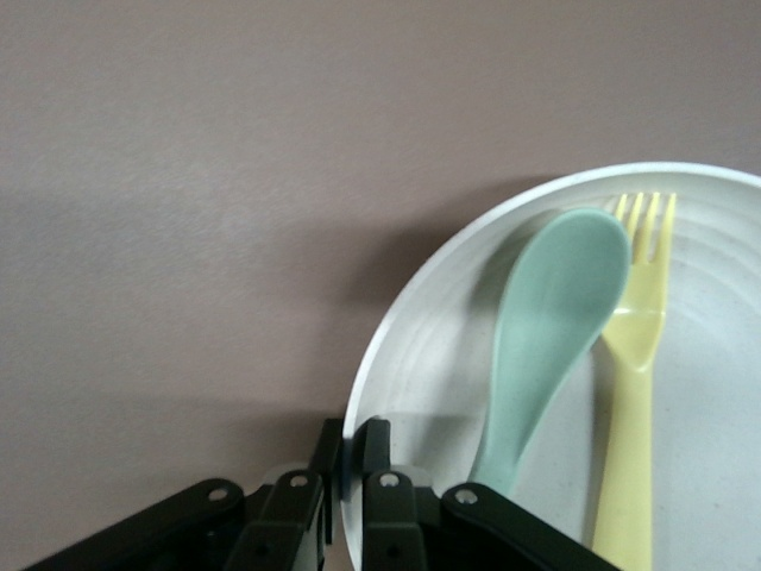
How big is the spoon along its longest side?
8.3 cm
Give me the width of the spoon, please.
3.0 cm
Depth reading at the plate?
16.0 cm
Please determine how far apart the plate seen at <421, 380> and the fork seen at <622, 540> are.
9.7 cm
